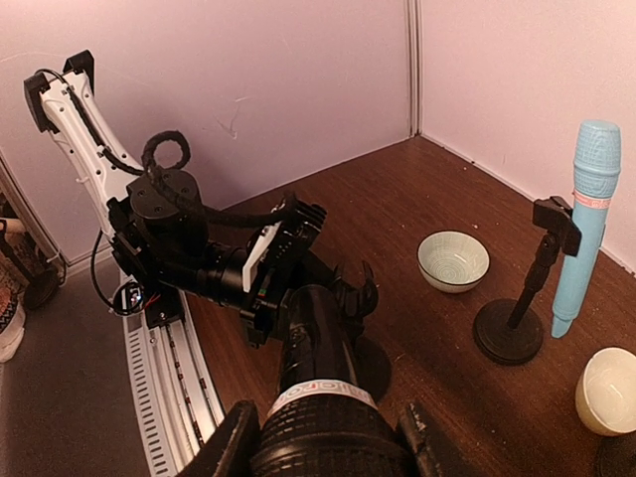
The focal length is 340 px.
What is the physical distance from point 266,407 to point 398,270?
0.979 ft

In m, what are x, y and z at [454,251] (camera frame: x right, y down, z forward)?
(0.213, 0.025, 0.518)

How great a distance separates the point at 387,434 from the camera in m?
0.07

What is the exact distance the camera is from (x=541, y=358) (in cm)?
38.6

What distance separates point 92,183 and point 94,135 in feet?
0.17

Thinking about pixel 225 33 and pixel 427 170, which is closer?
pixel 225 33

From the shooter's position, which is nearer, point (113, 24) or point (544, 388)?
point (544, 388)

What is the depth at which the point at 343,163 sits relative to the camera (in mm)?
823

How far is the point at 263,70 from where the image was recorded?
0.66 metres

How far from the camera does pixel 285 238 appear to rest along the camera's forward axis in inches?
9.14

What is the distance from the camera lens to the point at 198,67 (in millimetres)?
592

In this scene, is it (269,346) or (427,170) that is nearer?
(269,346)

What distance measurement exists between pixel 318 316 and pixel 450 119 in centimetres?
81.0

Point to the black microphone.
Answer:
(317, 343)

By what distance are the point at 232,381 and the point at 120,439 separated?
0.19m

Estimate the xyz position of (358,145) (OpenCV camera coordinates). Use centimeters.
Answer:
(9.7, -24.8, 89.7)

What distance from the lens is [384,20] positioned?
71.7 cm

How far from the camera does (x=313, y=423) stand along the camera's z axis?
72mm
